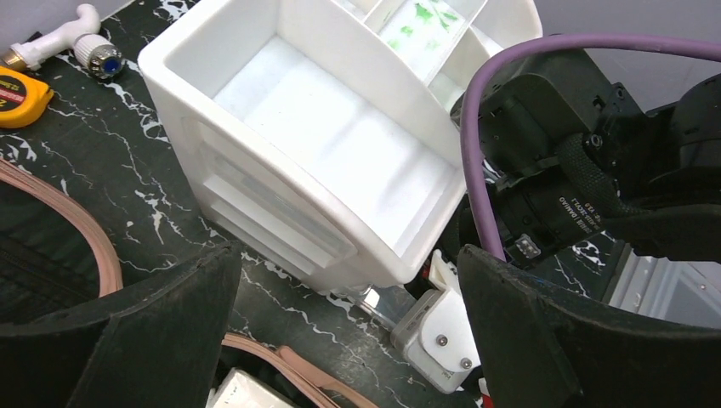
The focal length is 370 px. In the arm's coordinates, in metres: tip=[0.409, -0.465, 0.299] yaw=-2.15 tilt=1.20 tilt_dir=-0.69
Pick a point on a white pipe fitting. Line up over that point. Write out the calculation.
White pipe fitting: pixel (81, 38)
Spot straight below the gripper: (277, 296)
Gap right in the picture ≈ -0.227 m
Gap up in the picture ≈ 0.258 m
Picture right, in the arm's axes = (cos(yaw), sin(yaw)) = (cos(-2.15), sin(-2.15)) = (-0.547, -0.837)
Picture up, in the arm's axes = (-sin(yaw), cos(yaw)) = (0.837, -0.547)
Move = gap right · picture right + gap up · picture up = -0.227 · (-0.547, -0.837) + 0.258 · (0.837, -0.547) = (0.340, 0.049) m
Target = tip + move = (0.409, -0.465) + (0.340, 0.049) = (0.749, -0.416) m
Length of the move = √(0.340² + 0.049²) = 0.344 m
Lined up before moving (within 0.02 m)? 0.344 ≥ 0.02, so no
